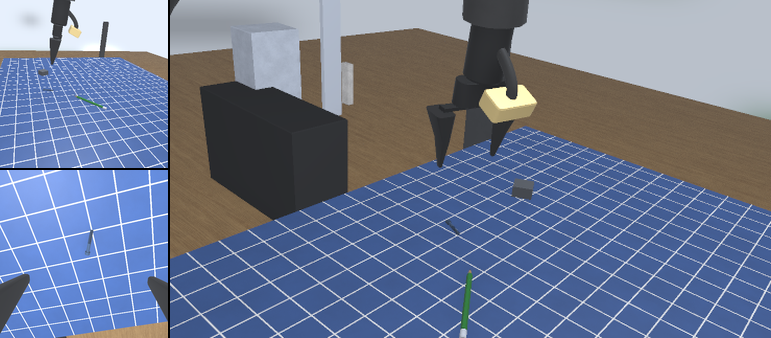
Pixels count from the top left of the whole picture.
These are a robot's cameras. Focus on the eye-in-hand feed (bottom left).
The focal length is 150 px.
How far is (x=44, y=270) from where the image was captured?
9.94 inches

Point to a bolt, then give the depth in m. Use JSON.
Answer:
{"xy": [89, 243], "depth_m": 0.222}

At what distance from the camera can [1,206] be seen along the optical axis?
0.691 ft

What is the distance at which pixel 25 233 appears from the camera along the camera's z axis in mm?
226

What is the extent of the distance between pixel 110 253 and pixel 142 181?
10.6 centimetres

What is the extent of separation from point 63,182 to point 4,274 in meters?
0.177

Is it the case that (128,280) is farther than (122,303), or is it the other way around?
(122,303)

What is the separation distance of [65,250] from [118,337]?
1.667m

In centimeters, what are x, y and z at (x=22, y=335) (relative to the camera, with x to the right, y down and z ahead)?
(-13.0, 17.2, 32.5)

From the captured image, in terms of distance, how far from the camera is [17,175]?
0.194 metres

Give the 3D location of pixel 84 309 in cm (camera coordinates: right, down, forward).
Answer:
(0.2, 10.5, 28.7)

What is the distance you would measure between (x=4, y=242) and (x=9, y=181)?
0.087 meters

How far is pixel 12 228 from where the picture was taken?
0.224m

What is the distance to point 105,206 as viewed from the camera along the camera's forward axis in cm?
20.5

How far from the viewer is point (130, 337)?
1.591m

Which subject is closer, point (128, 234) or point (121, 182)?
point (121, 182)

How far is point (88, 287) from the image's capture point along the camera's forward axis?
265mm

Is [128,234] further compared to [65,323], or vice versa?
[65,323]
